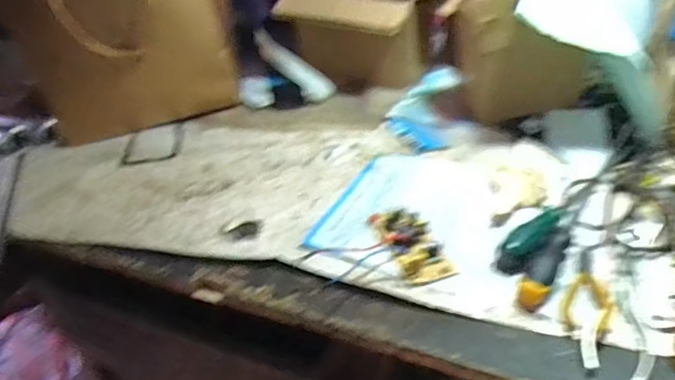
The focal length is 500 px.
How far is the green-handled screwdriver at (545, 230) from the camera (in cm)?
49.4
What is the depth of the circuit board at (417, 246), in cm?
50.1
